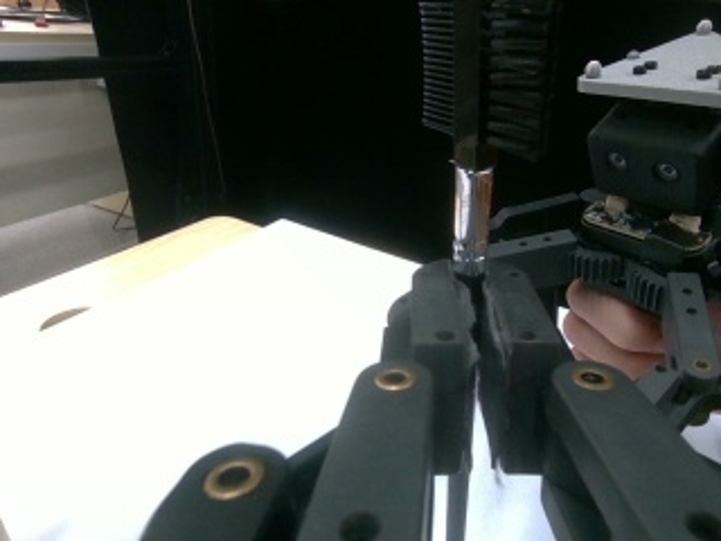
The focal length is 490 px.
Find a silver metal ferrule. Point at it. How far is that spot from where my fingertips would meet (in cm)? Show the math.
Where the fingertips would meet: pixel (464, 298), depth ~ 11.2 cm
Silver metal ferrule: pixel (474, 181), depth ~ 9.1 cm
Forward = object depth - fingertip depth = 9.1 - 11.2 = -2.1 cm
Right of the fingertips ~ 0.0 cm
Down from the fingertips ~ -2.3 cm
Total distance = sqrt(forward**2 + right**2 + down**2) = sqrt((-2.1)**2 + 0.0**2 + (-2.3)**2) = 3.1 cm
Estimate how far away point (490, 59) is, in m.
0.08
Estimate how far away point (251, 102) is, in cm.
130.9
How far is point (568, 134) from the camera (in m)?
0.99
